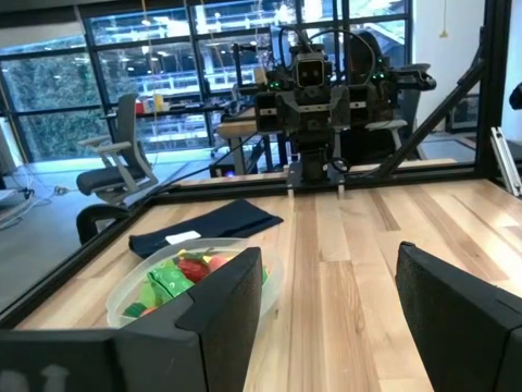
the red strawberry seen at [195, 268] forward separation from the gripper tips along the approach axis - 260 millimeters
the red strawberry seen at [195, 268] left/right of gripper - left
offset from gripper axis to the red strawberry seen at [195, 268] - 126 millimeters left and 159 millimeters down
